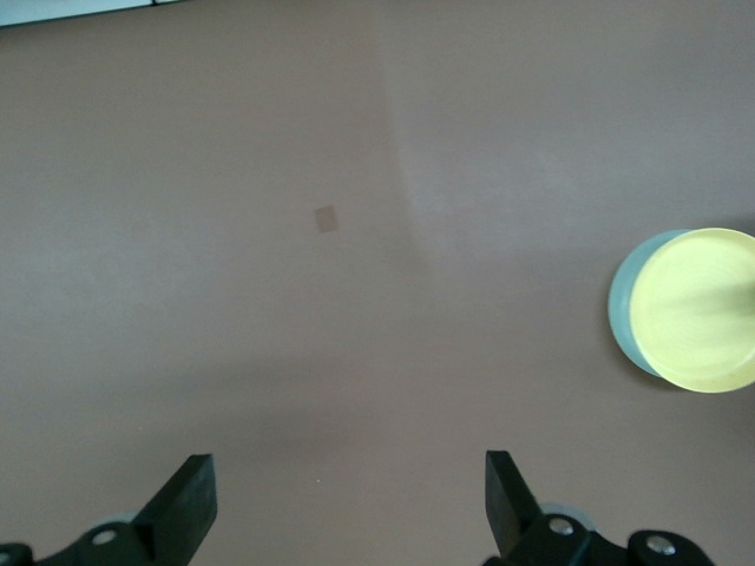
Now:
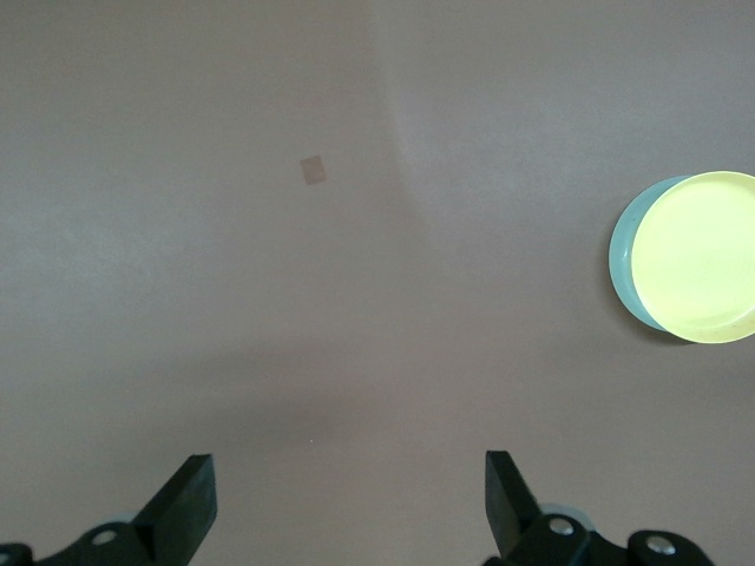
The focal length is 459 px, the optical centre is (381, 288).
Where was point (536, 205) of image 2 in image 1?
[538, 256]
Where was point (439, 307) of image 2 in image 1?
[445, 351]
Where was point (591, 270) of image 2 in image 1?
[591, 318]
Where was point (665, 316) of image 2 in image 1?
[663, 364]
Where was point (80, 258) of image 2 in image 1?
[101, 299]
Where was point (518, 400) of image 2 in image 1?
[521, 443]
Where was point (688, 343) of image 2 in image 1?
[685, 391]
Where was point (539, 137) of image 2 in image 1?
[542, 191]
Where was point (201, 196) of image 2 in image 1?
[218, 241]
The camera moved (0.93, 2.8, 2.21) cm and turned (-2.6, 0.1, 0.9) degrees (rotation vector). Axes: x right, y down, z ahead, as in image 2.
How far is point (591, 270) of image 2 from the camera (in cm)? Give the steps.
In image 1: (591, 318)
Lens distortion: small
Corrected for the turn = (591, 318) rotated by (2.6, -0.1, -0.9) degrees = (590, 294)
Parallax in y = 294 - 270 = 24 px
Pixels from centre = 294 - 288 = 6 px
Depth = (focal length · move down - pixels from centre · move ahead) / parallax = (459 · 2.8 - 6 · 2.21) / 24 = (1285.2 - 13.26) / 24 = 1271.94 / 24 = 53.0 cm
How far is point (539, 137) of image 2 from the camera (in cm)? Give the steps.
In image 1: (542, 191)
Lens distortion: small
Corrected for the turn = (542, 191) rotated by (2.6, -0.1, -0.9) degrees = (541, 167)
Parallax in y = 167 - 137 = 30 px
Pixels from centre = 167 - 288 = -121 px
Depth = (focal length · move down - pixels from centre · move ahead) / parallax = (459 · 2.8 - (-121) · 2.21) / 30 = (1285.2 - (-267.41)) / 30 = 1552.61 / 30 = 51.8 cm
